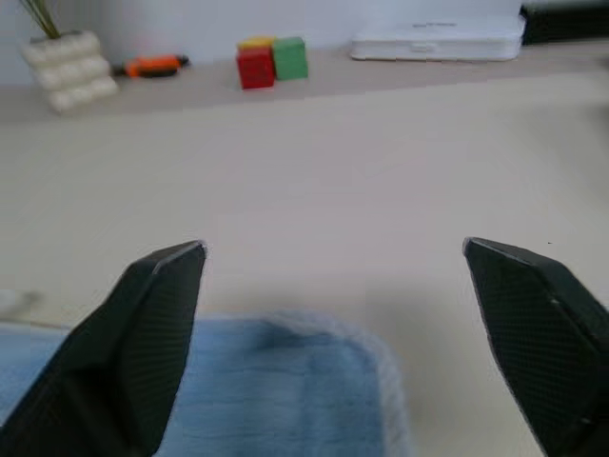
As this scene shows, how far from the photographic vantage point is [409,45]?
44.8 cm

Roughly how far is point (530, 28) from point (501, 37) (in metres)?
0.060

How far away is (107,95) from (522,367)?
566 millimetres

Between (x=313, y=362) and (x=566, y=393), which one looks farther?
(x=313, y=362)

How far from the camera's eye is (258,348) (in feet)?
0.503

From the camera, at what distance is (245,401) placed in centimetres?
13.8

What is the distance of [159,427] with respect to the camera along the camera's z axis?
0.231ft

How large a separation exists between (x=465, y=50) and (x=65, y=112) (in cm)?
50.1

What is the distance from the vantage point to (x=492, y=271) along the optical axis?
0.088m

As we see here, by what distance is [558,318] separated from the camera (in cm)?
6.4

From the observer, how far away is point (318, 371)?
14.5 cm

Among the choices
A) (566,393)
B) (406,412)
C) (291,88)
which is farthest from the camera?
(291,88)

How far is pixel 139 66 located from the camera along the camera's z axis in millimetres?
564

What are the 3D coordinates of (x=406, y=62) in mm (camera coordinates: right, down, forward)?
(132, -206, 463)

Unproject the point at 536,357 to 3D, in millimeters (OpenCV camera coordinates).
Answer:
(45, 25, 71)

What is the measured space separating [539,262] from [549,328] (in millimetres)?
14

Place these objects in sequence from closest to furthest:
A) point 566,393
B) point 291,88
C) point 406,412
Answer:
point 566,393, point 406,412, point 291,88

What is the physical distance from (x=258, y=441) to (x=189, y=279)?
7.1 centimetres

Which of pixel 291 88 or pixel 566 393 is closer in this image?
pixel 566 393

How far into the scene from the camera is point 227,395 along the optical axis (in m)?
0.140

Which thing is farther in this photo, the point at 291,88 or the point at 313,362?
the point at 291,88

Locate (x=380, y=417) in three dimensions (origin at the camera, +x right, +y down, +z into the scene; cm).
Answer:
(2.8, 6.5, 12.8)

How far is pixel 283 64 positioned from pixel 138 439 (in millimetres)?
452
